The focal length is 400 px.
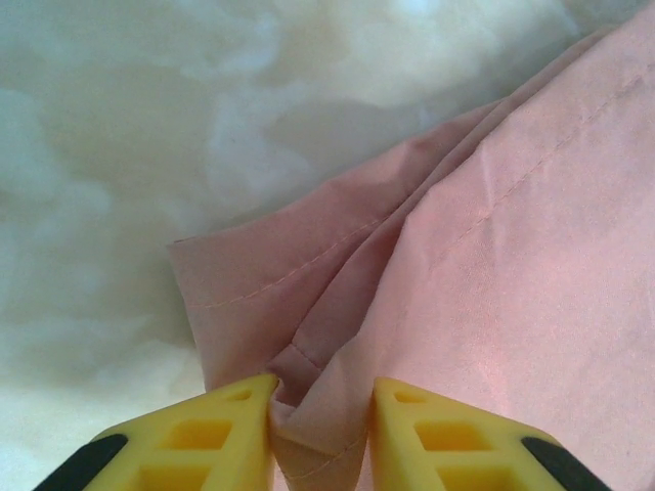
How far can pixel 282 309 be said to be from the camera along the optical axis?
10.7 cm

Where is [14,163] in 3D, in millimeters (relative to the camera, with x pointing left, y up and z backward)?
(69, 19, -90)

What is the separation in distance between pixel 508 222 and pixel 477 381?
0.05 m

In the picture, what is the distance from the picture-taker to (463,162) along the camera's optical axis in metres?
0.12

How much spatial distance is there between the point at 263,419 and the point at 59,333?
2.23 inches

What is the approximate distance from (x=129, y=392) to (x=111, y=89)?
0.07 m

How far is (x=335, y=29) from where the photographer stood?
0.12 m

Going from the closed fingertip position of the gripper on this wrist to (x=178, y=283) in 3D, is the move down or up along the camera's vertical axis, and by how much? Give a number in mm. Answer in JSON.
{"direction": "up", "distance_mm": 25}

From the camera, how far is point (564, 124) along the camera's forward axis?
133 millimetres

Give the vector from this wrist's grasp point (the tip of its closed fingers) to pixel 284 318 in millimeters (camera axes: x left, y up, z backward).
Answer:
(11, 16, -13)

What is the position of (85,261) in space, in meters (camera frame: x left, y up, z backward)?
(0.057, -0.003, -0.096)

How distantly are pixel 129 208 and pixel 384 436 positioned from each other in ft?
0.26

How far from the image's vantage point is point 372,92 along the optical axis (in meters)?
0.12

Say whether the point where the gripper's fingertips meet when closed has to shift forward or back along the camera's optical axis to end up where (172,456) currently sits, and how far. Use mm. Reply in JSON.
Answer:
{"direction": "back", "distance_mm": 35}

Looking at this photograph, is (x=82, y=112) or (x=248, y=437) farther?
(x=82, y=112)

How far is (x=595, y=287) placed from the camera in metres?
0.15

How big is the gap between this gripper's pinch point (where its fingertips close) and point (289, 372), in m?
0.01

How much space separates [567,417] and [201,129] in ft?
0.53

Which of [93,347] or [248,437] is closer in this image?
[248,437]

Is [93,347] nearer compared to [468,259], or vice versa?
[93,347]

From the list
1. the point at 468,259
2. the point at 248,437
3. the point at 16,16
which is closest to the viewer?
the point at 248,437

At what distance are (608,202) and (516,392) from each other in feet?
0.25

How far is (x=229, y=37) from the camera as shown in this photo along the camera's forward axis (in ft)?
0.35

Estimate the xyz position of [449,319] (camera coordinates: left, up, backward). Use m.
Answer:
(-0.040, -0.022, -0.124)

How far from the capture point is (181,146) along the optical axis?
10.4 centimetres

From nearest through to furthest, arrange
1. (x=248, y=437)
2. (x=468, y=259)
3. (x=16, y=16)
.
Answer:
(x=248, y=437)
(x=16, y=16)
(x=468, y=259)

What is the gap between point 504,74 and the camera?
0.476 feet
